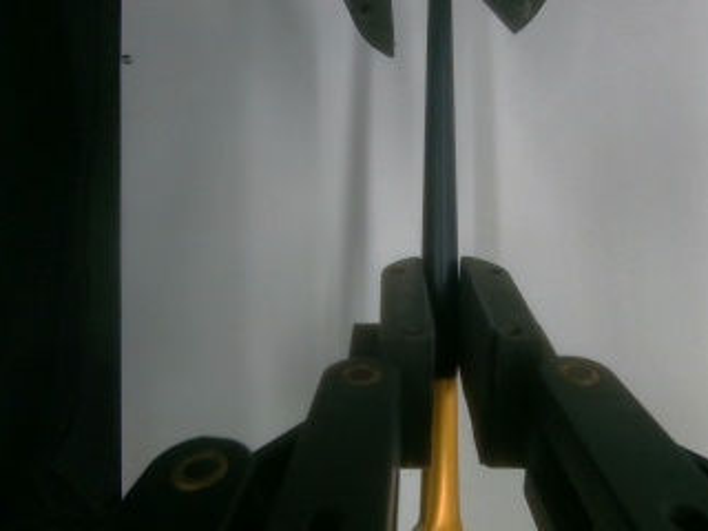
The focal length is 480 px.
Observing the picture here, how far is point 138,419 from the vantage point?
0.15 meters

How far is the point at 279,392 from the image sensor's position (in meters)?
0.16

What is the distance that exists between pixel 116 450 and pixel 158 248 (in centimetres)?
6.6

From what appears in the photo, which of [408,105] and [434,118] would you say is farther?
[408,105]

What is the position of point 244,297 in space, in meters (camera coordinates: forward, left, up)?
(0.156, 0.034, -0.010)

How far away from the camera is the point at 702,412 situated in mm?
164

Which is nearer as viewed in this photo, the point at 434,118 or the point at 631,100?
the point at 434,118

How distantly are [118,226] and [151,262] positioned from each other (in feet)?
0.05

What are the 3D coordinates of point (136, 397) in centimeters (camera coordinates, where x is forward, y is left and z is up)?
(15.5, 6.7, -4.1)

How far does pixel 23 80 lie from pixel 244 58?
0.225 ft

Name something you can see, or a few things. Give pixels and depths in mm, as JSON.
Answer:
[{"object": "thin dark brush", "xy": [436, 155], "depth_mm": 92}]

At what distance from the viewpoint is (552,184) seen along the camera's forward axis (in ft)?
0.53

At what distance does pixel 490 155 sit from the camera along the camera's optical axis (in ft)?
0.53

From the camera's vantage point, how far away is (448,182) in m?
0.09

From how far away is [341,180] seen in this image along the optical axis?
0.16 metres

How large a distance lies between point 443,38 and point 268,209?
82mm

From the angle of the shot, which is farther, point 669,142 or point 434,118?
point 669,142

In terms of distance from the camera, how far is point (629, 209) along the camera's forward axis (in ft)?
0.54
